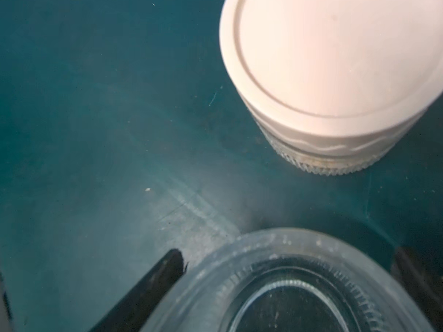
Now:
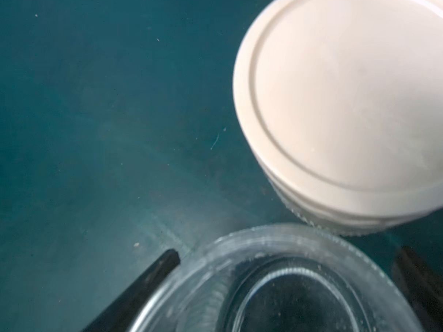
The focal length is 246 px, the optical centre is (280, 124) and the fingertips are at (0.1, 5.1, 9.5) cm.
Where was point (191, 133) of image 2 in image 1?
[190, 91]
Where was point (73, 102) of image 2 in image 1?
[77, 67]
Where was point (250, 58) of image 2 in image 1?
[234, 12]
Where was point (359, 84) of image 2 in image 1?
[333, 30]
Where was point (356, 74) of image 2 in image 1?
[330, 21]
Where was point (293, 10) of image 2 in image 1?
out of view
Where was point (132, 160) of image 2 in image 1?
[138, 118]
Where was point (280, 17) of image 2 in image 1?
out of view
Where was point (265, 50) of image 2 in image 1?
[248, 4]
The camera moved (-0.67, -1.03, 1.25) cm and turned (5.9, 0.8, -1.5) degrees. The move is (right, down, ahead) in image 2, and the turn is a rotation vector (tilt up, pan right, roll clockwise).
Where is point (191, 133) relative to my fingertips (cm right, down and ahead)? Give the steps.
In image 1: (190, 91)
Lens distortion: small, but non-square pixels can throw off triangulation
Depth by eye ≈ 15.9 cm
Right of the camera = (x - centre x) · depth / focal length = (191 - 280) · 15.9 / 246 = -5.8 cm
Down from the camera = (y - centre y) · depth / focal length = (133 - 124) · 15.9 / 246 = 0.6 cm
Offset = (right, down, depth) - fingertips = (-5.8, 0.6, 15.9) - (0.1, 5.1, 9.5) = (-5.9, -4.5, 6.4) cm
Between the fingers? no
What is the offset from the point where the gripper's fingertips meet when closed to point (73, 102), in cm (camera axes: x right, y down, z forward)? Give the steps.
In image 1: (77, 67)
Lens distortion: small, but non-square pixels can throw off triangulation
Depth by eye ≈ 18.0 cm
Right of the camera = (x - centre x) · depth / focal length = (73 - 280) · 18.0 / 246 = -15.1 cm
Down from the camera = (y - centre y) · depth / focal length = (102 - 124) · 18.0 / 246 = -1.6 cm
Offset = (right, down, depth) - fingertips = (-15.1, -1.6, 18.0) - (0.1, 5.1, 9.5) = (-15.2, -6.7, 8.5) cm
Between the fingers? no
